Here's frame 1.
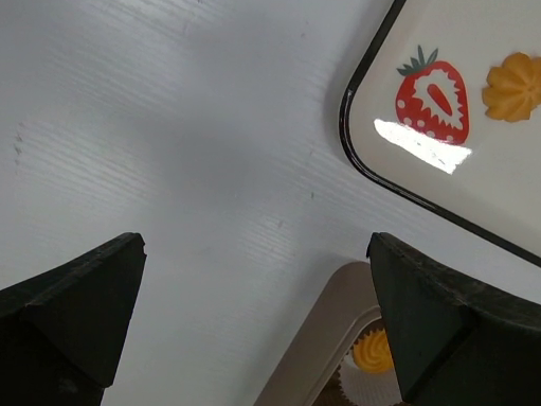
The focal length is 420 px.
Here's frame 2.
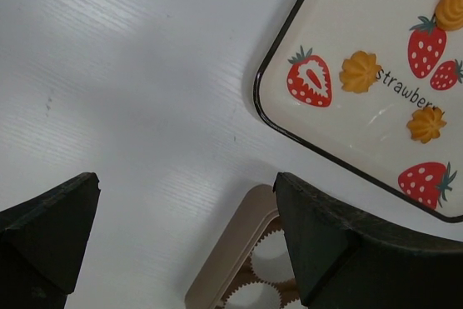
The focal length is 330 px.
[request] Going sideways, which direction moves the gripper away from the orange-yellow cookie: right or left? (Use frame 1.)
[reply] Left
